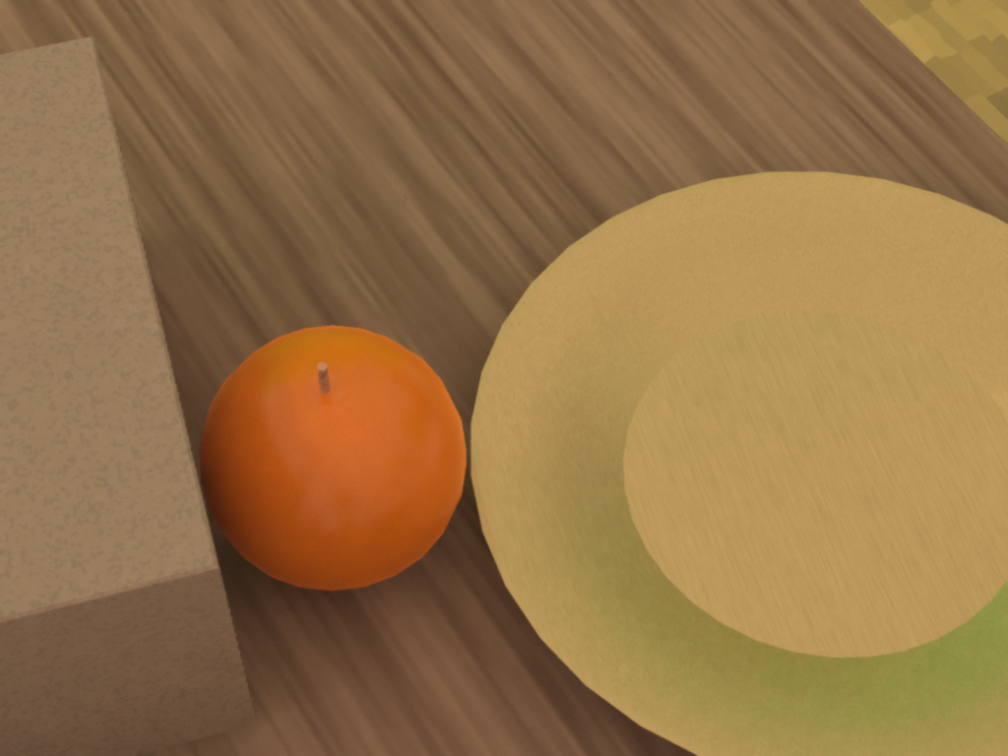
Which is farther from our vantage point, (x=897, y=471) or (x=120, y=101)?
(x=120, y=101)

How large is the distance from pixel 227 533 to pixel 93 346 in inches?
2.50

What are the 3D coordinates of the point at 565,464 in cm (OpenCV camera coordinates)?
(1.7, 2.4, 52.1)

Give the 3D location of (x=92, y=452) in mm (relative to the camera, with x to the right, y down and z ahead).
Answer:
(-95, 17, 433)

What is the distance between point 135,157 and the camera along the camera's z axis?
1.958ft

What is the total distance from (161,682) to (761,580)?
0.163m

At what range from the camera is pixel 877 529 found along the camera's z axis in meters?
0.517

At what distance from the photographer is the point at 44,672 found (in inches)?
17.05

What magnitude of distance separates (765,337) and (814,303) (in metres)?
0.020

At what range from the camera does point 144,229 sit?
1.903 ft

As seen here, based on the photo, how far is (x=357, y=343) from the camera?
48.2 centimetres

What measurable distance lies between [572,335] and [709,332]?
0.140 feet

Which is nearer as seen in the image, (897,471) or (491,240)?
(897,471)

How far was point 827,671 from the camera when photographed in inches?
19.31

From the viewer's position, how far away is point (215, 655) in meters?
0.450

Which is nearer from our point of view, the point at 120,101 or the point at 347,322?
the point at 347,322

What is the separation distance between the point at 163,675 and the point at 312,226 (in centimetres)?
17.8

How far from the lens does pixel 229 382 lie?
0.484 metres

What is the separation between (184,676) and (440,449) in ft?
0.278

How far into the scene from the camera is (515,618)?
0.505 m

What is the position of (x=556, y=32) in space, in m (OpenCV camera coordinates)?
(0.018, -0.116, 0.629)
